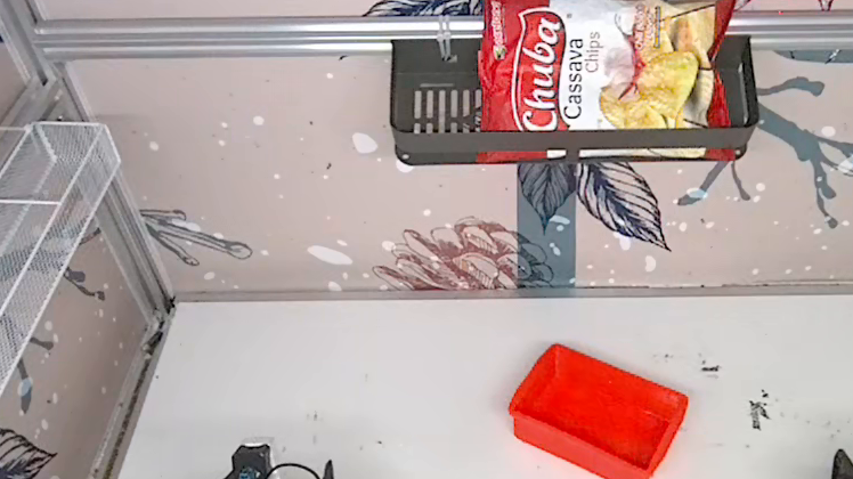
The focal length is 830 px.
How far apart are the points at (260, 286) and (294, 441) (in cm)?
30.7
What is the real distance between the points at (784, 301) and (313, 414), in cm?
71.6
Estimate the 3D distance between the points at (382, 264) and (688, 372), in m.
0.48
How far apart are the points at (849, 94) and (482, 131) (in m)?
0.47
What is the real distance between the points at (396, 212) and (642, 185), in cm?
34.8
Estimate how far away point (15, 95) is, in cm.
94.7
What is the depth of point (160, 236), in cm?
119.7
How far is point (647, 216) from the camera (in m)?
1.19
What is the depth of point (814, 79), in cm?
102.5
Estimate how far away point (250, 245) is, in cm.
121.6
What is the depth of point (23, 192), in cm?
90.0
